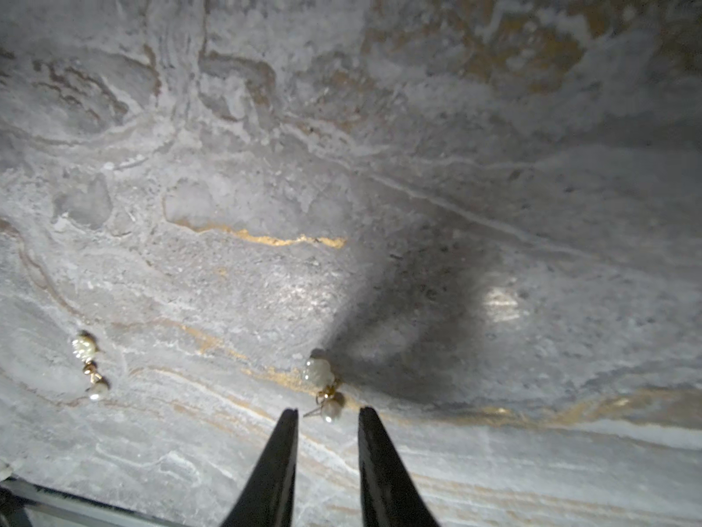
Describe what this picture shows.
Two dark gripper fingers reach toward a small pearly ornament with gold-coloured parts on a grey marbled surface, with a similar ornament lying to the left.
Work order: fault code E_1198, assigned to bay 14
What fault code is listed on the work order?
The fault code listed is E_1198.
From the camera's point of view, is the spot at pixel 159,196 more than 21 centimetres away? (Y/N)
N
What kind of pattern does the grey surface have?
Marble-like veins in white and gold-brown
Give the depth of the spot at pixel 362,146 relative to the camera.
8.8 centimetres
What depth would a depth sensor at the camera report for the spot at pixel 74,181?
11.1 centimetres
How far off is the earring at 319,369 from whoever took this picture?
11.3 centimetres
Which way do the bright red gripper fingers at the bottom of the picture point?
The gripper fingers are black, not red, and they point up into the picture.
